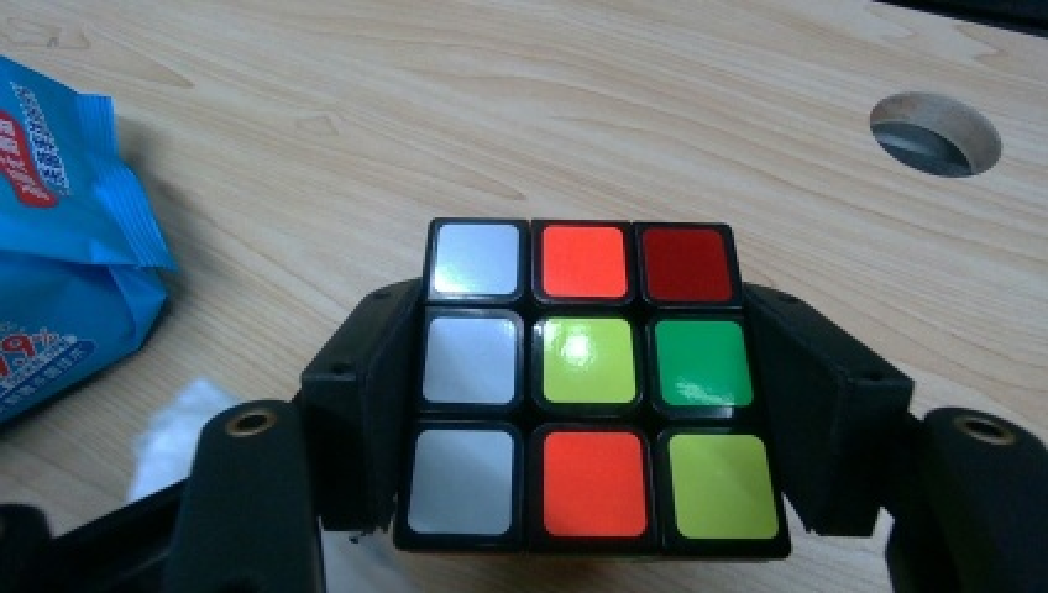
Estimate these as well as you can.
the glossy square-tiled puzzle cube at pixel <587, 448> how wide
Somewhere near 56 mm.
